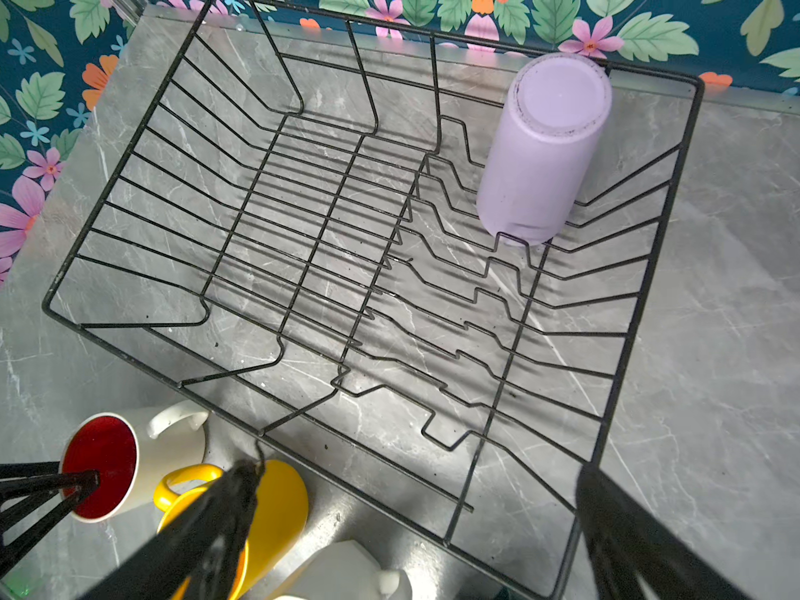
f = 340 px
- how far is it the white mug seen at [150, 436] to the yellow mug seen at [280, 519]
Answer in metres.
= 0.138
- 0.13 meters wide hole, the lilac tumbler pass or not
Write 1 for yes and 0 for no.
= 1
- In this image, which is closer: the white mug seen at [150, 436] or the lilac tumbler?
= lilac tumbler
